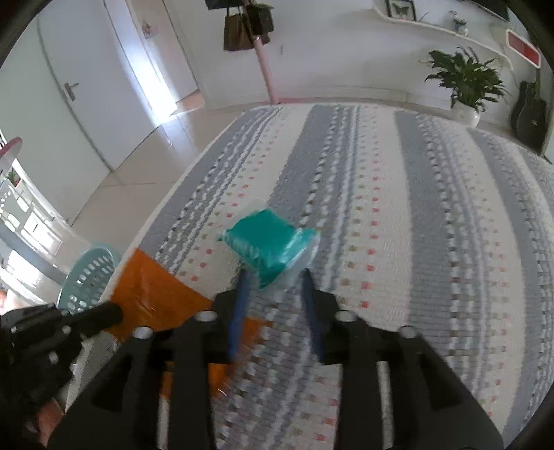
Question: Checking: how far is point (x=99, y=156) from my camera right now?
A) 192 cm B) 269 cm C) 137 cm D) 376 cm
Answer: C

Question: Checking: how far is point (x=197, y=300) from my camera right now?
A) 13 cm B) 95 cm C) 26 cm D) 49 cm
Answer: A

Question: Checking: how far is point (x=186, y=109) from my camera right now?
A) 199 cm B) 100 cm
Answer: A

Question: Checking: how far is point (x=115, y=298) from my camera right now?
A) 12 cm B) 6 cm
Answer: A

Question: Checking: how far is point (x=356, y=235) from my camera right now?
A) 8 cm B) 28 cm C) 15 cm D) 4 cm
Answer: C

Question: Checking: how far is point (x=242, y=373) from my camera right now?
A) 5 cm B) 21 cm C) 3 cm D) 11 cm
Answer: D

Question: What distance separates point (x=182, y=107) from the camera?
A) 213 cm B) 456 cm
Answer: A

